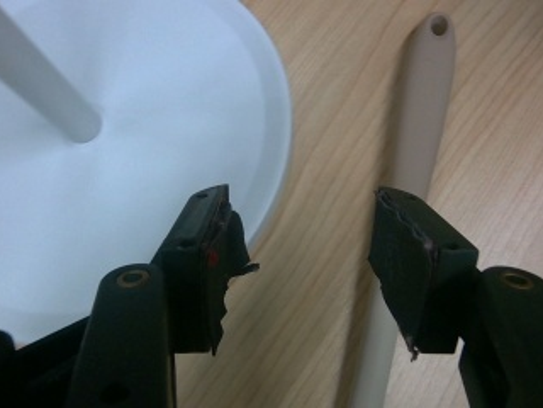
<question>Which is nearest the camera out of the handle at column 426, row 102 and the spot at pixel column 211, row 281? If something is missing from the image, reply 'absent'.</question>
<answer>spot at pixel column 211, row 281</answer>
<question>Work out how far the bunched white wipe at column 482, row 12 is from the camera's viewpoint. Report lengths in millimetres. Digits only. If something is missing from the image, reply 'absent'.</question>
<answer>absent</answer>
